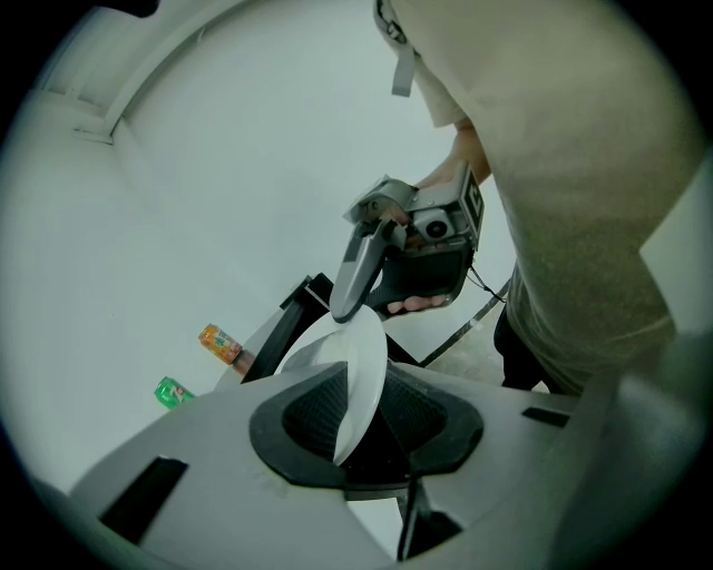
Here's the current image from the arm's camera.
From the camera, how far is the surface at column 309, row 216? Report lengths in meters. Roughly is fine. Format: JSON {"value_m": 0.67}
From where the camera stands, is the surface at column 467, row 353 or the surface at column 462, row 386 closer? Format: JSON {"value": "surface at column 462, row 386"}
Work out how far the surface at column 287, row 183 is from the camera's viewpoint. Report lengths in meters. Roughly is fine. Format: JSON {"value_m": 0.62}
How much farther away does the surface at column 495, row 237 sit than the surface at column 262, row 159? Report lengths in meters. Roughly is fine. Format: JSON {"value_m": 0.28}
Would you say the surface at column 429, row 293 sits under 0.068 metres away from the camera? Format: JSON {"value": false}
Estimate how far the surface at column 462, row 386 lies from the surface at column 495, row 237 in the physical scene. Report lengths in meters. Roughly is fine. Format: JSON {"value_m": 1.14}
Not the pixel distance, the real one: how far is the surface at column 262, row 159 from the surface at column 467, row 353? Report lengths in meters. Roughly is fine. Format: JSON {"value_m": 1.55}
